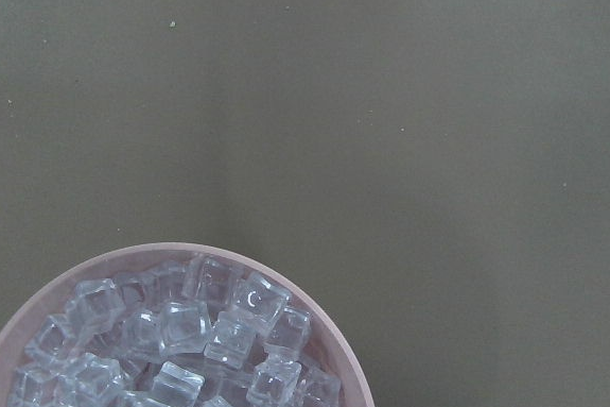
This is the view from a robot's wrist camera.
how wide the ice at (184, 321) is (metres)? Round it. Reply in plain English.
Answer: That'd be about 0.03 metres.
